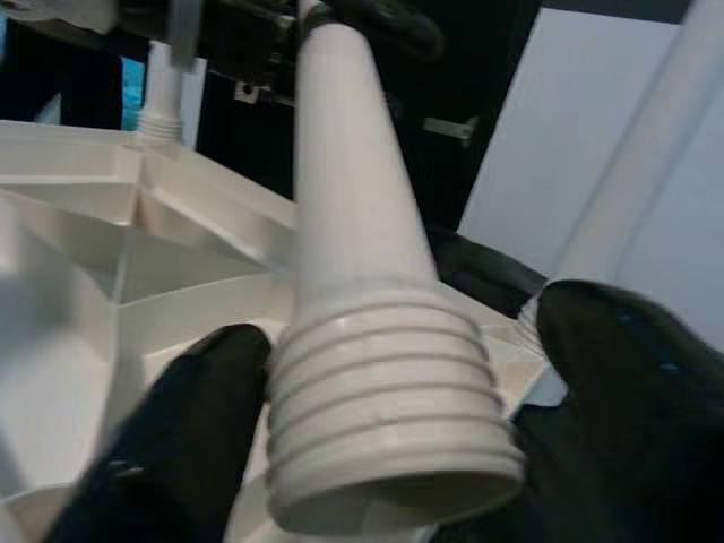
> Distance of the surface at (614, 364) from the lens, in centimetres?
I'd say 7.0 cm.
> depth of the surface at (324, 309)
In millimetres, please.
Close to 74 mm.
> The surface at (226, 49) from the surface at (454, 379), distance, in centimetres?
It's about 15.4 cm.
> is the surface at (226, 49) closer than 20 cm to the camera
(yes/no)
yes
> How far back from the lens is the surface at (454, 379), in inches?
It's roughly 2.5 in from the lens.
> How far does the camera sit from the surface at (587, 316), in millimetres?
About 81 mm from the camera.
